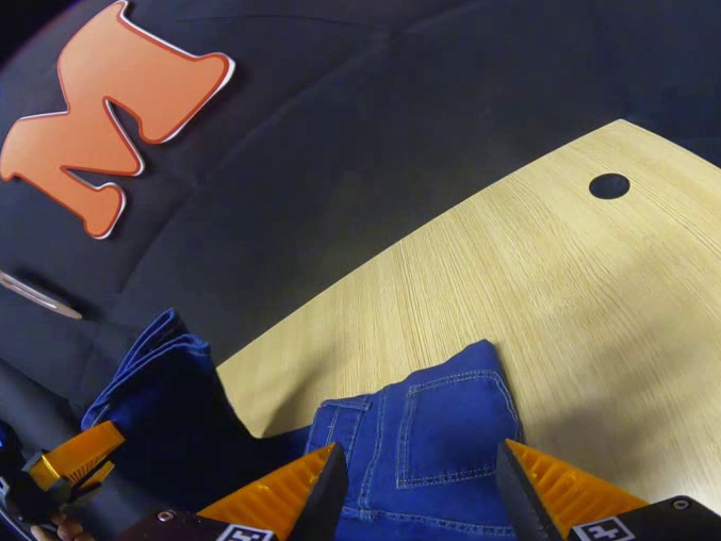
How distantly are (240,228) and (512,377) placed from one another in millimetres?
435

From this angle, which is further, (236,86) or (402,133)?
(402,133)

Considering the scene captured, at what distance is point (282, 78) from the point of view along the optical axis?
32.7 cm

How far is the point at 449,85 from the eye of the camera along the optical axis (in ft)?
1.164

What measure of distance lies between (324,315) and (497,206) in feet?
1.176

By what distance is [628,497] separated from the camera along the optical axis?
58mm

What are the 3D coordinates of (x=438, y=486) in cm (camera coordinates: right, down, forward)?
(5.6, 19.2, 21.1)

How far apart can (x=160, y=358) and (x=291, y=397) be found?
0.299 m

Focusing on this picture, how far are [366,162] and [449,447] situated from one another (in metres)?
0.393

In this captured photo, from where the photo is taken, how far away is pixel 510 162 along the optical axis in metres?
0.462

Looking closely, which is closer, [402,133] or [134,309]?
[402,133]

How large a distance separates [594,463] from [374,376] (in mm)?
292

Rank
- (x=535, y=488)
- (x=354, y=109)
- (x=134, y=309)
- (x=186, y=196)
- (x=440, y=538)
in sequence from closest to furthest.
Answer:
(x=535, y=488) → (x=440, y=538) → (x=354, y=109) → (x=186, y=196) → (x=134, y=309)

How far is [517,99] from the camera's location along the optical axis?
1.218 feet

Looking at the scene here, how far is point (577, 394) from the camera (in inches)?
8.50

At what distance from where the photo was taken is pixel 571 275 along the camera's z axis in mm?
299

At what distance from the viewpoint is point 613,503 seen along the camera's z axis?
0.192ft

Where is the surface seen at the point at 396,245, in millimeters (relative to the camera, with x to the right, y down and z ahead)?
(61, -49, 575)

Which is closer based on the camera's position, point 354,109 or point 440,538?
point 440,538

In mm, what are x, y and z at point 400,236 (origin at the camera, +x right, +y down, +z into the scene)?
(67, -64, 562)

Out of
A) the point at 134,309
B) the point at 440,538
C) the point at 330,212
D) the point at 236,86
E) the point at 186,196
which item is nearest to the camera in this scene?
the point at 440,538

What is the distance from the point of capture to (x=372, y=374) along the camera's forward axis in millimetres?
419

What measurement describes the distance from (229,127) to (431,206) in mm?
327
